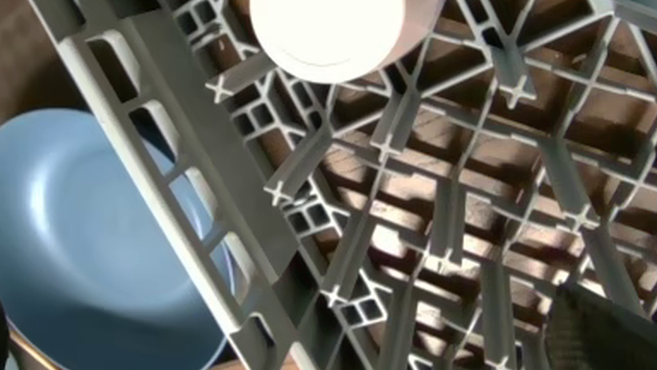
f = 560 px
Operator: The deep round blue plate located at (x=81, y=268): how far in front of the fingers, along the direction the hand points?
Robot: 26.6 centimetres.
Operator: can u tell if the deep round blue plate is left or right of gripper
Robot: Left.
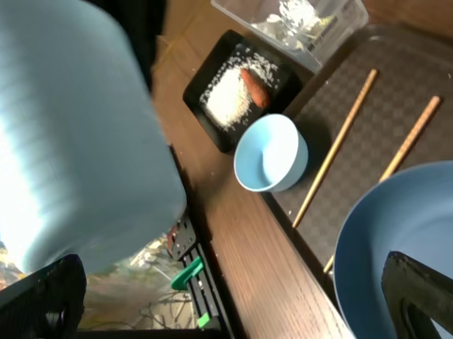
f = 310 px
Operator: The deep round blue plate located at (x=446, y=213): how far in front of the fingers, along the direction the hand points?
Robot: 18.5 centimetres.
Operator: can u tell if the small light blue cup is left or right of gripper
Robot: Right.
